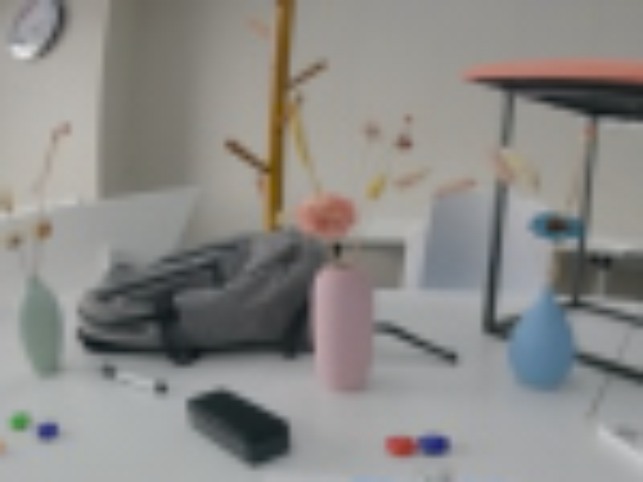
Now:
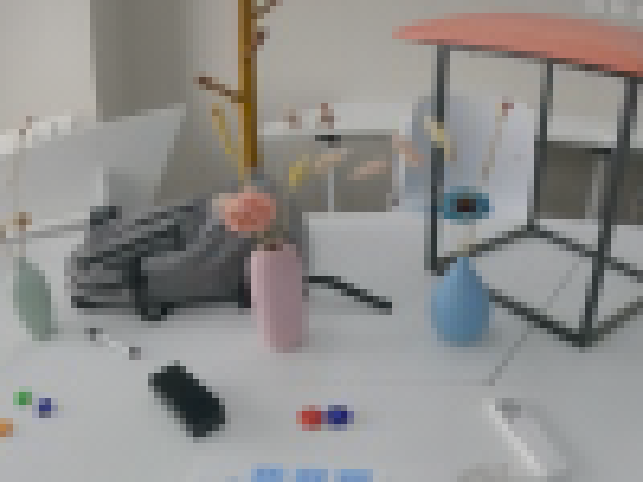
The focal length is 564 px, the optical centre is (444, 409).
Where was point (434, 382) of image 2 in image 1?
[528, 418]
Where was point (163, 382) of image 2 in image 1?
[208, 405]
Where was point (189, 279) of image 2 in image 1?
[229, 317]
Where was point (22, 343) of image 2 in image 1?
[23, 376]
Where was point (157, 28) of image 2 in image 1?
[163, 127]
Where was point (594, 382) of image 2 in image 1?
out of view
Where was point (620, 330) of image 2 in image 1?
out of view
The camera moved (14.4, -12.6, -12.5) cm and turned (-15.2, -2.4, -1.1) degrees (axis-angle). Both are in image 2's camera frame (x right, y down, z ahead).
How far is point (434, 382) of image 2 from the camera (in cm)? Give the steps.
Same point in image 1: (528, 418)
Lens distortion: small
Without the rotation = (528, 418) rotated by (15.2, 2.4, 1.1) degrees = (557, 267)
Shift in x = 557 - 434 = 123 px
Pixels from centre = 557 - 444 = 113 px
Depth = (focal length * move right - pixels from centre * move ahead) / shift = (564 * 14.4 - 113 * (-12.5)) / 123 = (8121.6 - (-1412.5)) / 123 = 9534.1 / 123 = 77.5 cm
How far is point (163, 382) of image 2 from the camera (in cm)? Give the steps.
Same point in image 1: (208, 405)
Lens distortion: too large to triangulate
Estimated depth: about 68.4 cm
